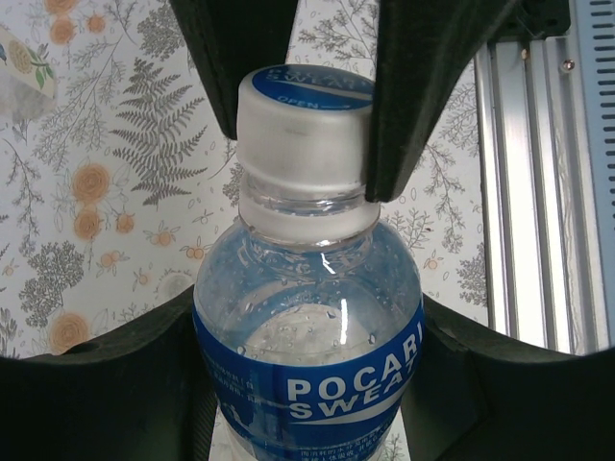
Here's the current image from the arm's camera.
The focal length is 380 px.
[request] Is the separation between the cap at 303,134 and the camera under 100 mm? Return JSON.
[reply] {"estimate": true}
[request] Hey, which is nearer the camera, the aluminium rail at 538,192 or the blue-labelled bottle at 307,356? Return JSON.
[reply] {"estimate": "blue-labelled bottle"}
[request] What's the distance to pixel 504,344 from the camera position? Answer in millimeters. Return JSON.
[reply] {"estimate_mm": 77}
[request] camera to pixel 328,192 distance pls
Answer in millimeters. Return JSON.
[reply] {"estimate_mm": 70}
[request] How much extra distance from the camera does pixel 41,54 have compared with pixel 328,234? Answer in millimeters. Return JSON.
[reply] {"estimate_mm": 324}
